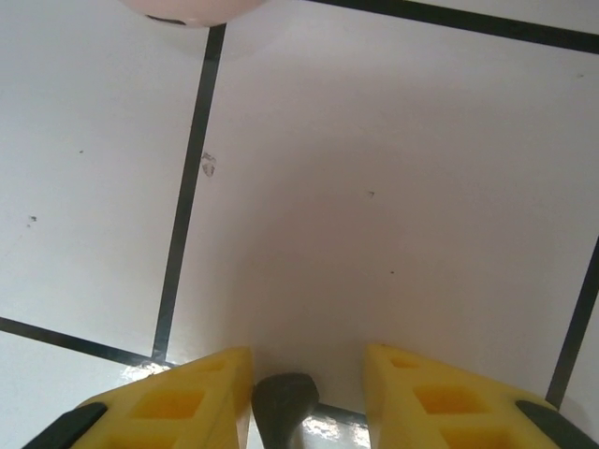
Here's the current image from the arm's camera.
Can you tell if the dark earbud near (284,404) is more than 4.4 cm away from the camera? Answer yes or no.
yes
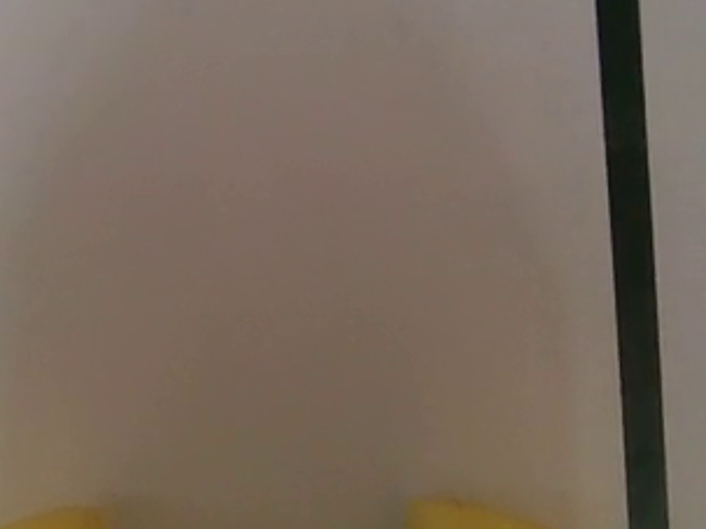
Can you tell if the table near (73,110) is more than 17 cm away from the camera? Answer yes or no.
no
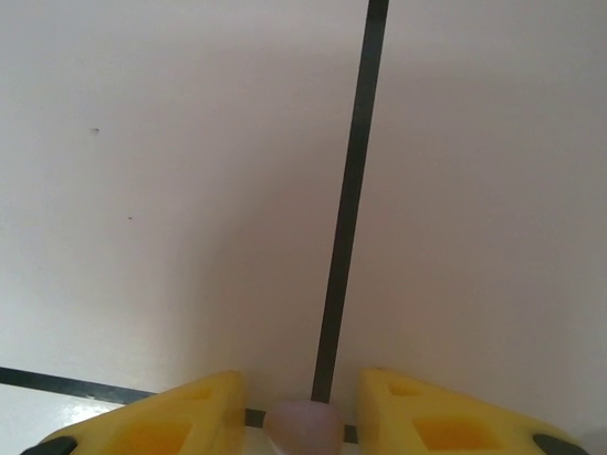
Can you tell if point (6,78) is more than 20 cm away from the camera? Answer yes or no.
no
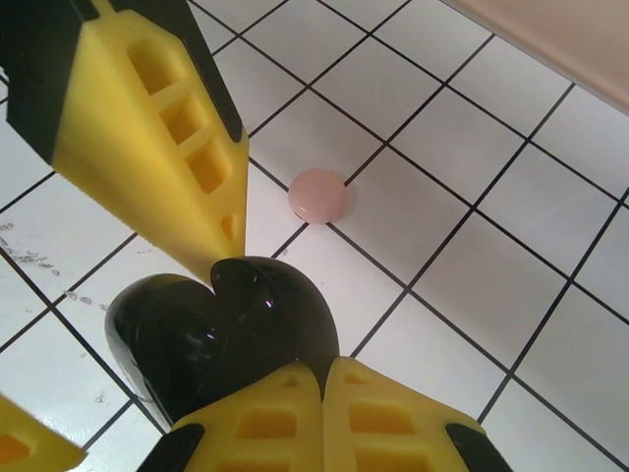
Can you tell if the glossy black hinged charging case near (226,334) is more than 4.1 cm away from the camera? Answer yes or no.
yes
